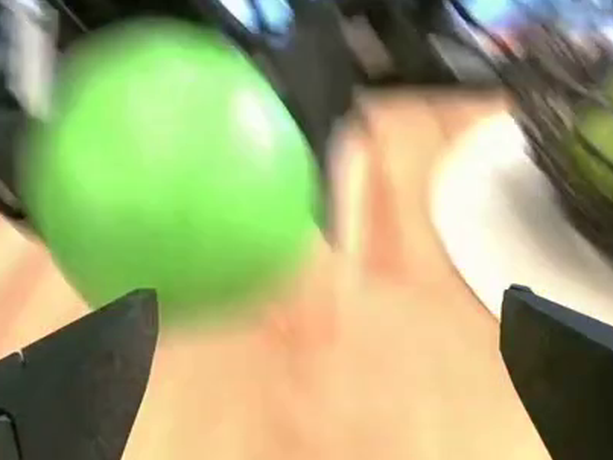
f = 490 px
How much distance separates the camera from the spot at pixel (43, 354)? around 72 mm
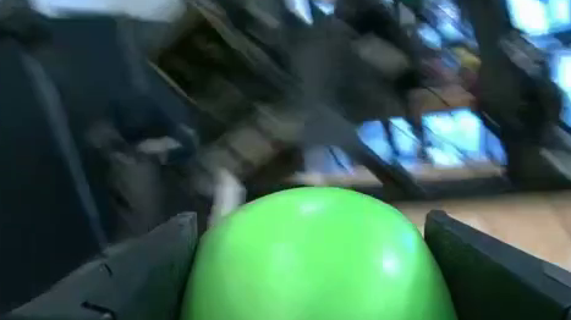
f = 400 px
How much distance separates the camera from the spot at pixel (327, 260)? around 79 mm
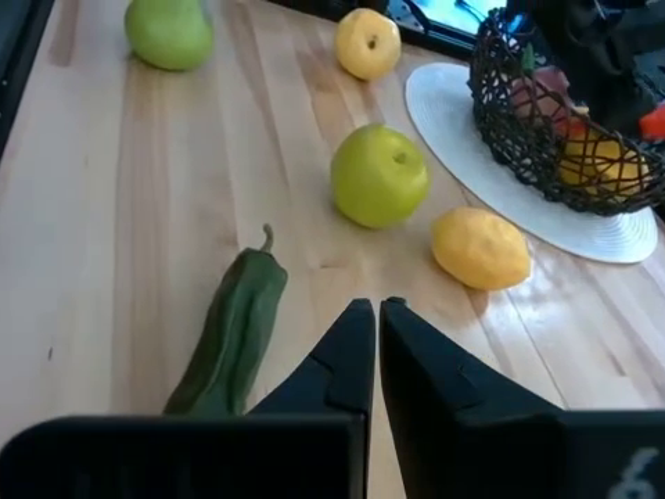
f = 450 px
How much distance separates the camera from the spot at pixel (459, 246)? around 329 mm
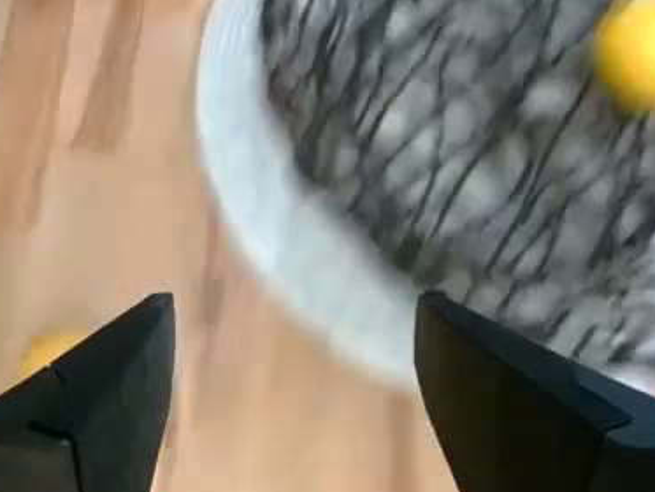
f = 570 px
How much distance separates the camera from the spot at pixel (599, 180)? around 341 mm
